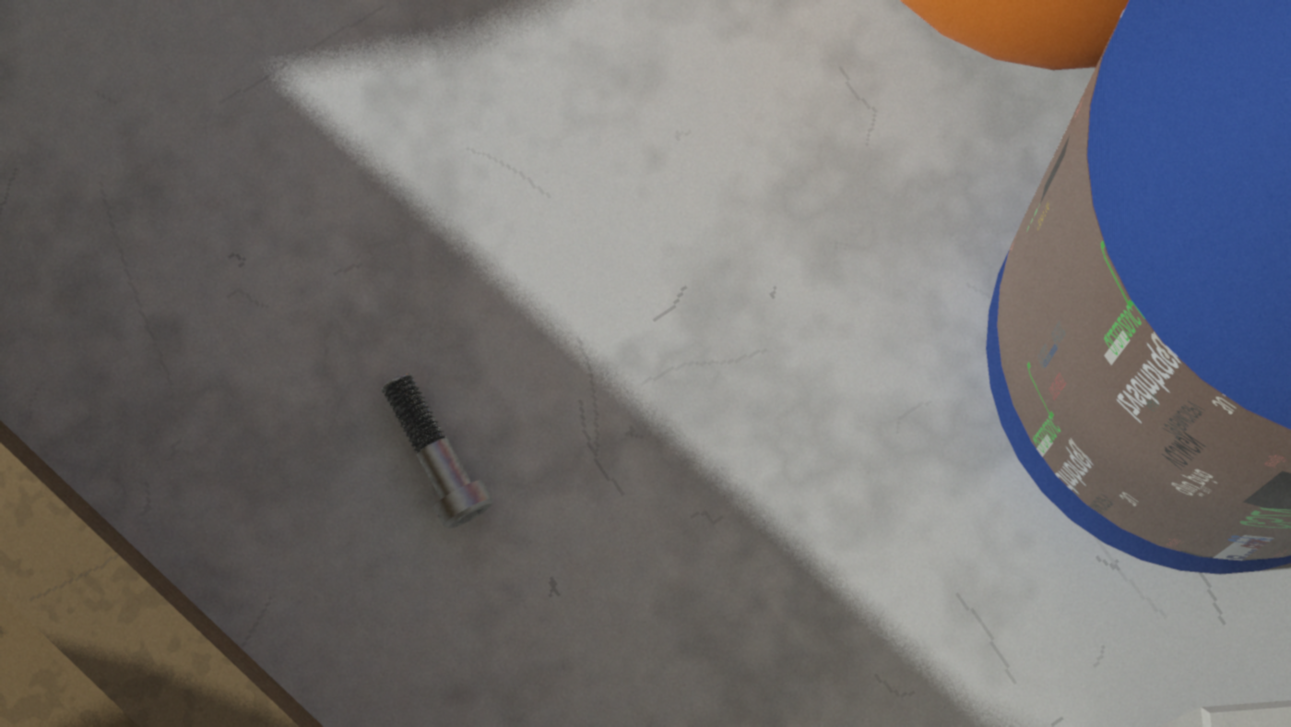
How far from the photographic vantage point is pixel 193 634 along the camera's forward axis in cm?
31.7

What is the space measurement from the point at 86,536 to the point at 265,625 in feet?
0.248

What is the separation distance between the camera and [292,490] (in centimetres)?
39.6

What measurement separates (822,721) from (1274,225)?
139 mm

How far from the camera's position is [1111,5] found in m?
0.364

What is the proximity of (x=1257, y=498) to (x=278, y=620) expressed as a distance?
138 mm

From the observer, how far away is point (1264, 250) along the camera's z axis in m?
0.272

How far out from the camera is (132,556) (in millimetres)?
352

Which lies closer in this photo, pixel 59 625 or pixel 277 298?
pixel 59 625

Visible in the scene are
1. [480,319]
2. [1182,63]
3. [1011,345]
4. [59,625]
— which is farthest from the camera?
[480,319]

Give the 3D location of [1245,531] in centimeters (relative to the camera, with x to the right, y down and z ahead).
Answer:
(7.5, 2.1, 35.5)

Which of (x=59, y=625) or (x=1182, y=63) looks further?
(x=59, y=625)

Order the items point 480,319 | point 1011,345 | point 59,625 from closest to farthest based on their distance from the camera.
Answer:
point 59,625 → point 1011,345 → point 480,319

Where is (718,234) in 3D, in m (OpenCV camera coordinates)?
(0.010, -0.018, 0.403)

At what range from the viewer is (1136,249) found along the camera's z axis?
0.947 ft

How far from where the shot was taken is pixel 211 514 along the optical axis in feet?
1.297

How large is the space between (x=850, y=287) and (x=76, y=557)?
12.9 centimetres

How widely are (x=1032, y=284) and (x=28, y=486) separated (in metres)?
0.123

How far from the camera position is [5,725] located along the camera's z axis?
0.386 meters

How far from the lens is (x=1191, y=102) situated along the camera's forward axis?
276mm

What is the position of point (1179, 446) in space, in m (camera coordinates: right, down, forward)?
(0.061, 0.009, 0.325)

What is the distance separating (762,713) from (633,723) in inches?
0.70
